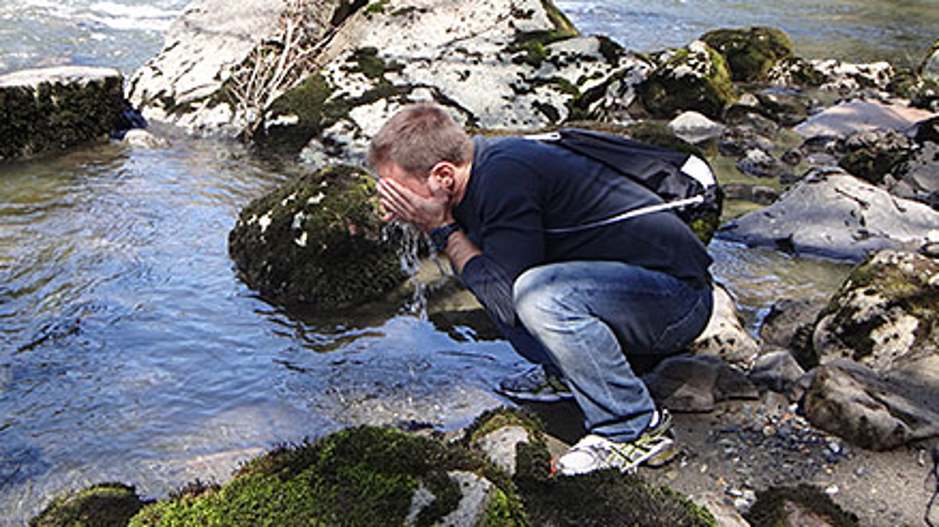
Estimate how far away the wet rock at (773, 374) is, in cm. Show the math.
Endpoints: (748, 372), (805, 372)
True size ~ 27.3 cm
Apparent size = 805 - 748 = 57 px
Focal length ~ 820 px
Depth = focal length * true size / apparent size = 820 * 27.3 / 57 = 392.7 cm
